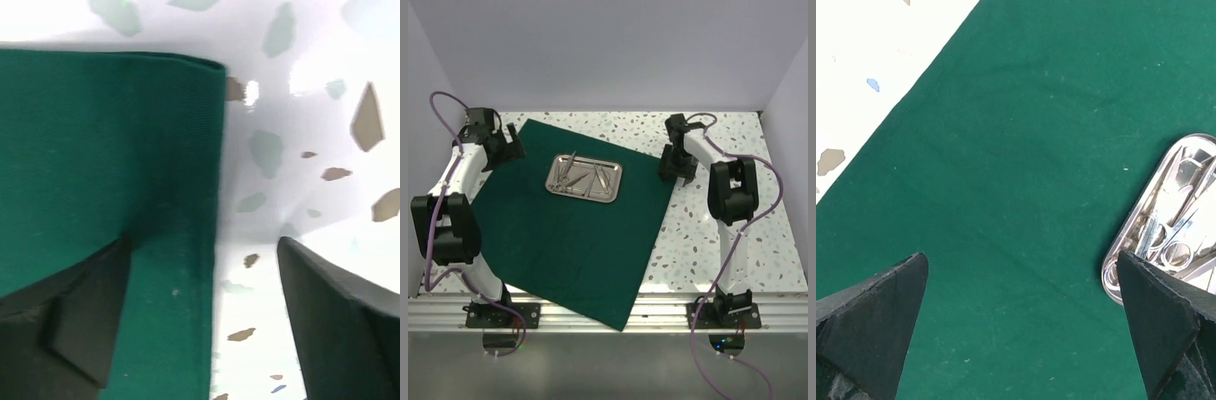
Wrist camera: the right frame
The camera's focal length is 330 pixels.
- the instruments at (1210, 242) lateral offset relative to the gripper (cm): right: 16.8
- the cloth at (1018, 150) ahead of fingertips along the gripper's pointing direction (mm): 118
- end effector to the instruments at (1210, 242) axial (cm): 9.2
